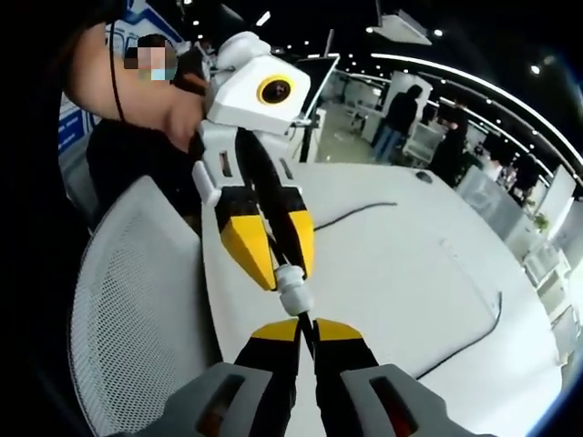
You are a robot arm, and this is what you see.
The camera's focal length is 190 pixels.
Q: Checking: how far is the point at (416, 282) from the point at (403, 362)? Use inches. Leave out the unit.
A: 7.0
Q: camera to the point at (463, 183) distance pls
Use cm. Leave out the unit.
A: 78.7
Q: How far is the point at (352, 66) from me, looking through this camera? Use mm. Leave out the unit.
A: 3620
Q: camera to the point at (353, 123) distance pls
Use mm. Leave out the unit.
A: 3990
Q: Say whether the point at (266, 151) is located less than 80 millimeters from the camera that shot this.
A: no
